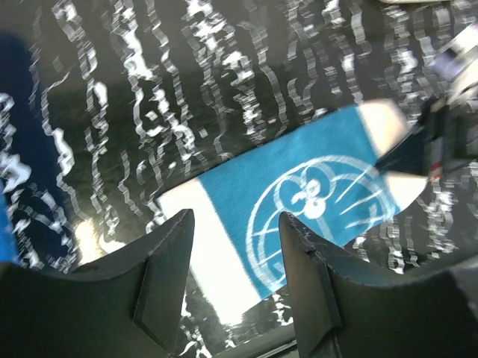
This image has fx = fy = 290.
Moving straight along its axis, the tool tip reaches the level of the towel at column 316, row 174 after 7.6 inches.
